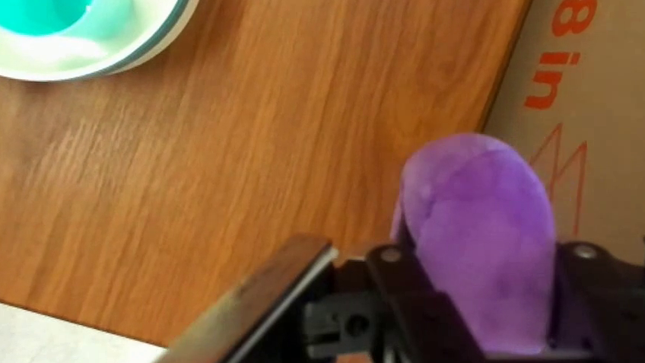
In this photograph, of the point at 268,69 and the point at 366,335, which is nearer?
the point at 366,335

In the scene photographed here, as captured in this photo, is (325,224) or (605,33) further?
(325,224)

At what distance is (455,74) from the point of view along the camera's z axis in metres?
0.295

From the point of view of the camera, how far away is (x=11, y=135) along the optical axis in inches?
11.28

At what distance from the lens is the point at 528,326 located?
0.415 feet

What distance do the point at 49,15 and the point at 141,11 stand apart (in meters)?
0.043

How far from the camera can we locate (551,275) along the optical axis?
0.420 ft

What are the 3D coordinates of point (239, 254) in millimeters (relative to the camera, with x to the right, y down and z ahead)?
(-44, 39, 303)

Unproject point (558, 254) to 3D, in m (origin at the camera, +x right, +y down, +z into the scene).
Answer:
(0.056, 0.017, 0.128)

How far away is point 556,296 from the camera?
0.125 metres

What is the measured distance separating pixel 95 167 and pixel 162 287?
0.231 ft

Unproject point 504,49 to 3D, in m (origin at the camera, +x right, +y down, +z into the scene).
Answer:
(0.099, -0.072, 0.296)

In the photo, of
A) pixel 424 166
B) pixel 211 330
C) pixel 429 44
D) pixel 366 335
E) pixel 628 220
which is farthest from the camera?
pixel 429 44

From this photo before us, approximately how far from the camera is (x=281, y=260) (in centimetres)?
12.8

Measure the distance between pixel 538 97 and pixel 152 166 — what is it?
206 mm

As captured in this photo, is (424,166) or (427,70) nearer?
(424,166)

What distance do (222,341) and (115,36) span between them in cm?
19.9

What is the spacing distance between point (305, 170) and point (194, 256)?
7.4 centimetres

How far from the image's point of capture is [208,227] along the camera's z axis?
11.78 inches

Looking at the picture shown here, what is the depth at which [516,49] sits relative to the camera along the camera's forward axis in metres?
0.299

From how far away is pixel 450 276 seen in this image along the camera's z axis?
0.434ft

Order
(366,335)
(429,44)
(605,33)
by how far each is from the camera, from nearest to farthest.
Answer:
(366,335)
(605,33)
(429,44)
